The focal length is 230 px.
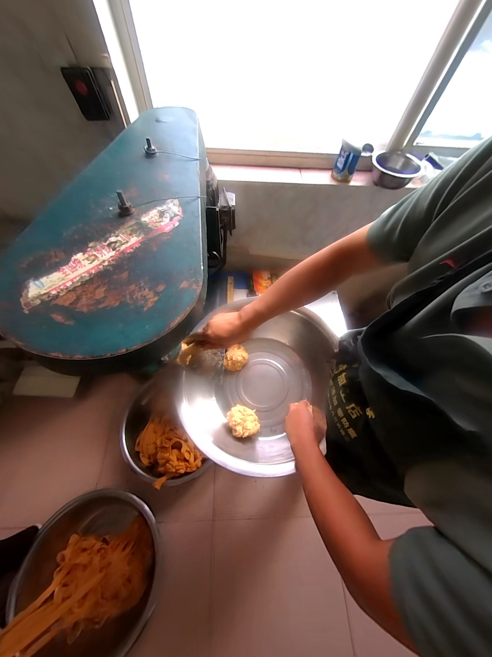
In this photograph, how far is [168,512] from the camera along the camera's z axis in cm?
107.1

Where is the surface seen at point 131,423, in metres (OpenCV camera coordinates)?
(-0.635, 0.522, 1.254)

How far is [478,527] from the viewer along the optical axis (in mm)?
177

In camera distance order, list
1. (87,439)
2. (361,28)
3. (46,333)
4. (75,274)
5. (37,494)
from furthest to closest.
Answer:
(87,439)
(37,494)
(361,28)
(75,274)
(46,333)

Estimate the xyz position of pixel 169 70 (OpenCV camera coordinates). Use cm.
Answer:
(-19.1, -64.3, 56.6)

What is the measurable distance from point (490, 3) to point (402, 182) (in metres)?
0.41

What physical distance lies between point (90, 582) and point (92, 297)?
4.237 feet

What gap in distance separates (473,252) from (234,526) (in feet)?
4.53

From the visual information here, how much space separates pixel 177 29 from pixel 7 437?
6.114ft

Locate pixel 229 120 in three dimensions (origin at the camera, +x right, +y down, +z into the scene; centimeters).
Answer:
(-5.3, -66.7, 72.8)

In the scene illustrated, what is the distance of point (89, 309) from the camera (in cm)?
31.3

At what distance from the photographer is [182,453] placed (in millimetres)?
1077

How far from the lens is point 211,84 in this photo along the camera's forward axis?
584mm

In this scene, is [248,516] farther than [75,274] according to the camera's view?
Yes

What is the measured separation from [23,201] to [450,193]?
4.521 ft

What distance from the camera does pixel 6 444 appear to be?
1.25 metres

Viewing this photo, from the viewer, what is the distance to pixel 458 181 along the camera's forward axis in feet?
0.79

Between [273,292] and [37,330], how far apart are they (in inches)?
14.92

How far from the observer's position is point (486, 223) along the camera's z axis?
215mm

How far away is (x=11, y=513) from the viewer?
1.15 metres

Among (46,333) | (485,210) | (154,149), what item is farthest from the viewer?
(154,149)

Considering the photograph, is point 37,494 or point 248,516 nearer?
point 248,516

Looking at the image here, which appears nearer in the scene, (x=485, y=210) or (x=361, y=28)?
(x=485, y=210)
